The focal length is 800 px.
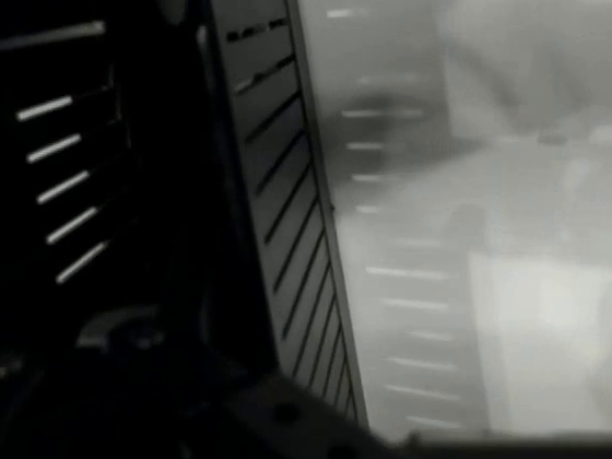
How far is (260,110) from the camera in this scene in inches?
6.87

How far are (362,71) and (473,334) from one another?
0.302 ft

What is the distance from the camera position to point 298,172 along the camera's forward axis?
21.1 cm

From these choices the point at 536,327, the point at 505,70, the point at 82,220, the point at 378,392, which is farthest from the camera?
the point at 378,392

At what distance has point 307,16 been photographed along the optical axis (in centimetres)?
24.6

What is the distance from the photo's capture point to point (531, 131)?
0.241 meters

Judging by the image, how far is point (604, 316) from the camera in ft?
0.825

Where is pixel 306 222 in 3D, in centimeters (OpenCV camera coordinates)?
(0.0, -0.2, 21.2)

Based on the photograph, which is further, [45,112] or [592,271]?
[592,271]

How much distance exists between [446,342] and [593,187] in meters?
0.068

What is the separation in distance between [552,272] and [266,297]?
0.403 feet

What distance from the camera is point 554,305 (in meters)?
0.254

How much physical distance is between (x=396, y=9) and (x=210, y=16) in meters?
0.109

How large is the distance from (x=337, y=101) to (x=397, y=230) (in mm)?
46

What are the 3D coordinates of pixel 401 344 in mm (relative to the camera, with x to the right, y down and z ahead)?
(32, 38, 271)

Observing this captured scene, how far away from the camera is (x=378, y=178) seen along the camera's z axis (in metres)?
0.256

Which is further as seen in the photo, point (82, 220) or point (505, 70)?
point (505, 70)

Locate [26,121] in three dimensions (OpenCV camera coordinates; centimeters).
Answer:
(-6.7, -2.6, 18.9)

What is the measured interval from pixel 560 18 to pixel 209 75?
12.8 centimetres

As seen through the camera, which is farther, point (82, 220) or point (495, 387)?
point (495, 387)

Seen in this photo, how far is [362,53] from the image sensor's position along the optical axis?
9.66 inches

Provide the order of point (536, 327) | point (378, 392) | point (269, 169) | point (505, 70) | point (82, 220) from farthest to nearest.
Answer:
point (378, 392)
point (536, 327)
point (505, 70)
point (82, 220)
point (269, 169)

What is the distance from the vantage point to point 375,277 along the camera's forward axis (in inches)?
10.50
